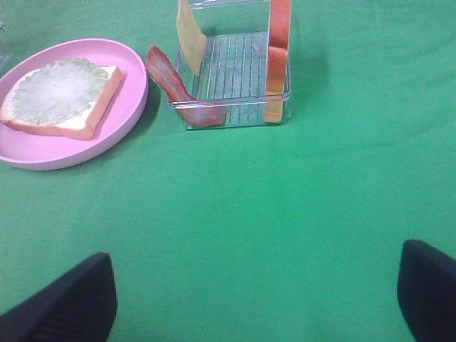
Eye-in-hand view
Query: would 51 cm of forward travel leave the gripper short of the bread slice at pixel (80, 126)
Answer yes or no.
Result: No
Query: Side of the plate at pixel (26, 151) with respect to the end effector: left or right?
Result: Left
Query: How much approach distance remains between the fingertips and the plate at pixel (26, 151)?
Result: About 32.9 cm
